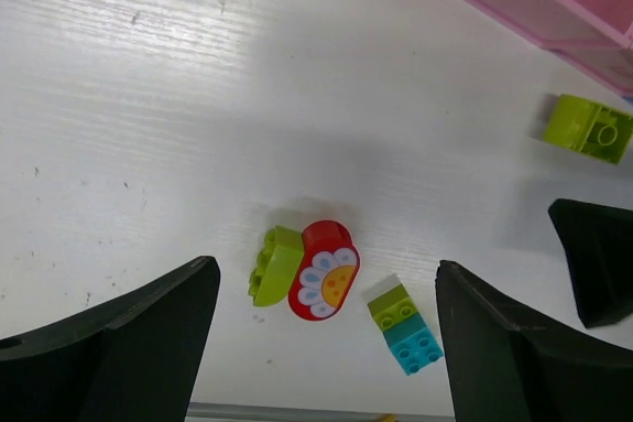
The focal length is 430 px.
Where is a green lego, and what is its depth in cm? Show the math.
Pixel: (585, 127)
Edges: (551, 115), (629, 141)
Size in pixels = sqrt((629 - 551)**2 + (141 - 115)**2) = 82 px
Real size ~ 5.0 cm
Distance from the camera = focal length * real size / size in pixels = 430 * 5.0 / 82 = 26.2 cm
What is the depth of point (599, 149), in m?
0.277
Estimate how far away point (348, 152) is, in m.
0.289
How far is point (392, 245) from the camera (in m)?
0.319
